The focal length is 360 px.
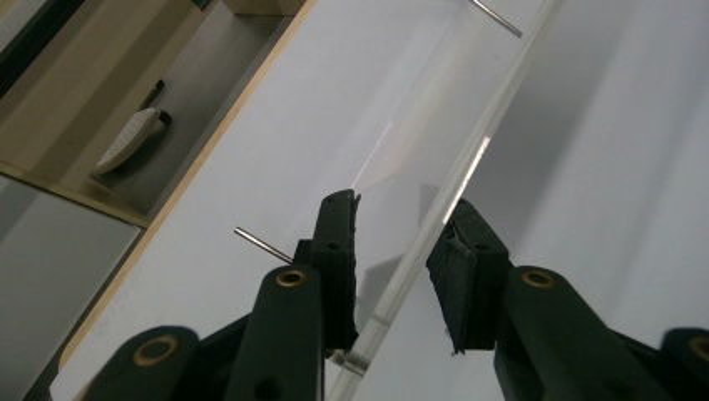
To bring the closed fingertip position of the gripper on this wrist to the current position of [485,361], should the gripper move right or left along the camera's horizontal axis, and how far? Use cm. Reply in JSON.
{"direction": "right", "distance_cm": 7.1}

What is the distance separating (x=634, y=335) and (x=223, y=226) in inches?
13.58

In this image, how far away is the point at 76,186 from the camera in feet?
3.94

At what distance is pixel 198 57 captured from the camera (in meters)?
1.90

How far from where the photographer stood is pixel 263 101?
441mm

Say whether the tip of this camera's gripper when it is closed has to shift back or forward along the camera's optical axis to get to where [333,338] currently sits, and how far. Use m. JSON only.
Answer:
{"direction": "back", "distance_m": 0.033}

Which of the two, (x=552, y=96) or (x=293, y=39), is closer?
(x=552, y=96)

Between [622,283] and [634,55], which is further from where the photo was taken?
[634,55]

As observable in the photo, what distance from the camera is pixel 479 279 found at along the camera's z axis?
0.247 ft

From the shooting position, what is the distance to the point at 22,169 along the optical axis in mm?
1078

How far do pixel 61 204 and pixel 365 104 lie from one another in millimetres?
1230

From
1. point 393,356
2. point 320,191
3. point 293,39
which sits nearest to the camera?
point 393,356

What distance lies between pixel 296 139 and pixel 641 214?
0.976 ft

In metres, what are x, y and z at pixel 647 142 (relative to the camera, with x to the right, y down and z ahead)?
(0.194, -0.037, 0.235)

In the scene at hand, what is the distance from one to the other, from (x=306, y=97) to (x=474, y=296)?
0.37 meters

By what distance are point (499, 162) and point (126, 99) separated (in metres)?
1.34

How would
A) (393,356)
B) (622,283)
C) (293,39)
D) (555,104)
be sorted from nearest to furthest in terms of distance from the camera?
(622,283) < (393,356) < (555,104) < (293,39)

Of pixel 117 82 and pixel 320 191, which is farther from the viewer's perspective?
pixel 117 82

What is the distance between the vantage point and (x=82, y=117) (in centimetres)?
115.1

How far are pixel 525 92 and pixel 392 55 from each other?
0.15m

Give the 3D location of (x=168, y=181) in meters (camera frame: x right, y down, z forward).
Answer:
(-0.785, -0.079, 1.531)

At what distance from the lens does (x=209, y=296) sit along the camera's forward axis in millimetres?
344

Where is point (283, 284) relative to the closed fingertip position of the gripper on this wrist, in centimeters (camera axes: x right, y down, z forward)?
(-2.4, 1.0, -4.3)

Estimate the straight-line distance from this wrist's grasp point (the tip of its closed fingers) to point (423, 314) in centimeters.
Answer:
16.1

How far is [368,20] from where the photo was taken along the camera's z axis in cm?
41.9

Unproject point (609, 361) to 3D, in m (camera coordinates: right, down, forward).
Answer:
(0.035, 0.022, 0.049)

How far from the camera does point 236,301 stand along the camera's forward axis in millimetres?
327
